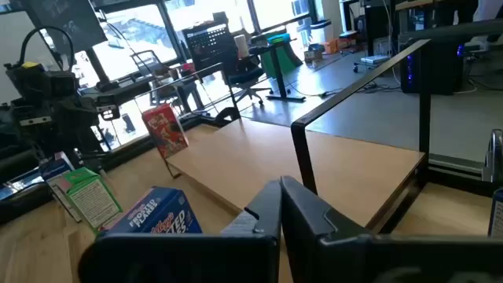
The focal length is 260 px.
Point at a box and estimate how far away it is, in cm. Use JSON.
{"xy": [89, 196], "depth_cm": 33.1}
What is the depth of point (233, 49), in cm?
265.1
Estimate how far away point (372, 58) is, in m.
3.619
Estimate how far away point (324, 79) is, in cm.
400.2
